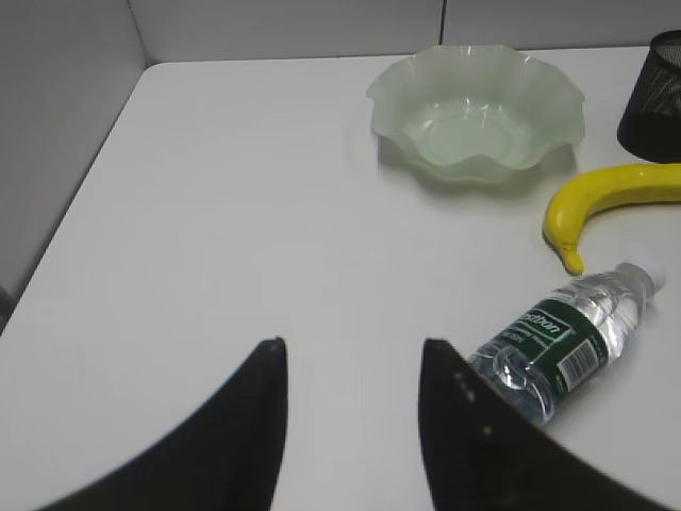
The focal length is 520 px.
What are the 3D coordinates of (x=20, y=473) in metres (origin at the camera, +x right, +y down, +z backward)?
(-0.211, 0.157, -0.348)

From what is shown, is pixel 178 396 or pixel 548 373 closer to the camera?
pixel 548 373

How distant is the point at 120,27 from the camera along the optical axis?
636 mm

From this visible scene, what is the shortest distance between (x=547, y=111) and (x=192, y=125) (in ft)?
1.28

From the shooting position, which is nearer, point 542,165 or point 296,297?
point 296,297

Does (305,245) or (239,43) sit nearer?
(305,245)

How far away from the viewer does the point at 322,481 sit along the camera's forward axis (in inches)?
13.22

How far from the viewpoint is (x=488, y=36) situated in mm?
679

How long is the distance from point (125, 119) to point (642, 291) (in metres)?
0.56

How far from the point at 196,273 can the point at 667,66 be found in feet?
1.50

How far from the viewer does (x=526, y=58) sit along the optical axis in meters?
0.57

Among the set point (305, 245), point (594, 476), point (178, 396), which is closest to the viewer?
point (594, 476)

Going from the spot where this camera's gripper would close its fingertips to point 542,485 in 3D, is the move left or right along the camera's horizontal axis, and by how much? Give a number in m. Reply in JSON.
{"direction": "right", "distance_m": 0.022}

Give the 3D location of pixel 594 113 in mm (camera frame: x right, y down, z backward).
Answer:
(282, -136, -588)

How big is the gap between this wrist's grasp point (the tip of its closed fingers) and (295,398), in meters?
0.27

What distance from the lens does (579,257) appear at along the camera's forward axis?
0.44 m

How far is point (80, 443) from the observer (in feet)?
1.18

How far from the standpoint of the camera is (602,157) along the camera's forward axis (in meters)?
0.54

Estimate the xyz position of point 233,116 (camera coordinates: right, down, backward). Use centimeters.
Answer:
(-12.6, -14.0, -61.5)

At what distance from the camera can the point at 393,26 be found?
0.67m

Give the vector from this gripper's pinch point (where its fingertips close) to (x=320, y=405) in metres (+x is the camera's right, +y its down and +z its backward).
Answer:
(-0.017, 0.084, -0.250)

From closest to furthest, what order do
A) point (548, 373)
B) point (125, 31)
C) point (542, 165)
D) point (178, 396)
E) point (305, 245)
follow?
point (548, 373) → point (178, 396) → point (305, 245) → point (542, 165) → point (125, 31)

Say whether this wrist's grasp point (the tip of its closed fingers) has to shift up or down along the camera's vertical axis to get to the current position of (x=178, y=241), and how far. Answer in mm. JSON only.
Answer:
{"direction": "up", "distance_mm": 30}

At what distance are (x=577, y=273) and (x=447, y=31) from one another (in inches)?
15.06

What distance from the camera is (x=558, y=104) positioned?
53.4cm

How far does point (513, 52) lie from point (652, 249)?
25.7cm
